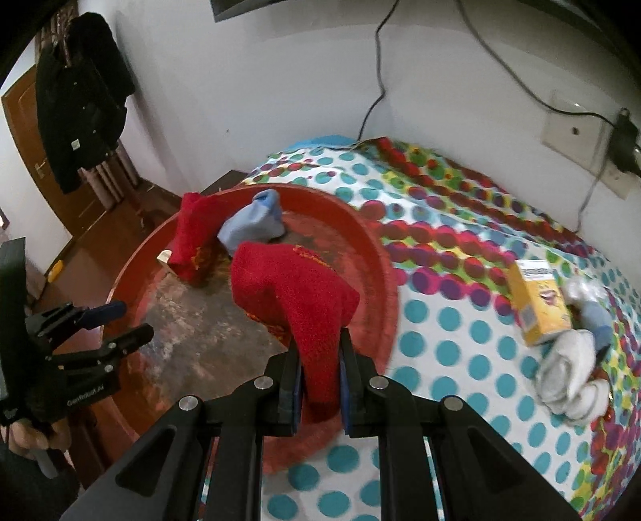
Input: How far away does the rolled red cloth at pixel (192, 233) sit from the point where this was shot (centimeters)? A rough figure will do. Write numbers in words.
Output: twenty-three centimetres
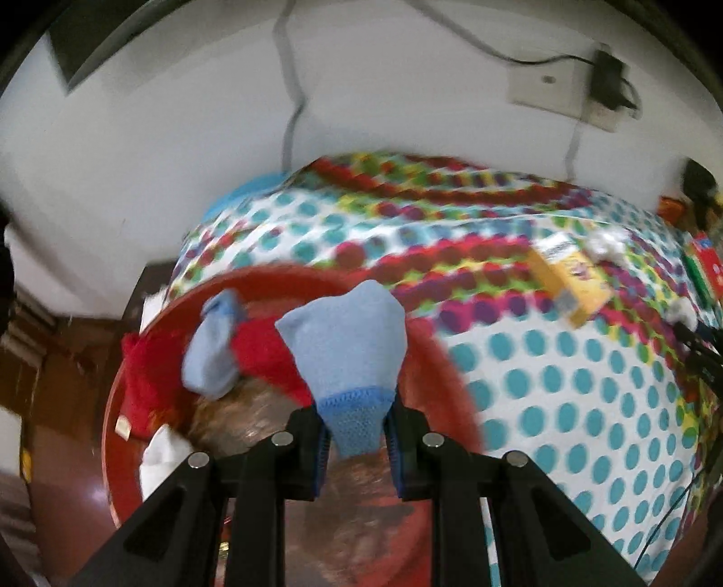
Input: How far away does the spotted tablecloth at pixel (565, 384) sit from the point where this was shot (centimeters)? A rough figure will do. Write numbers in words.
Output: eighteen centimetres
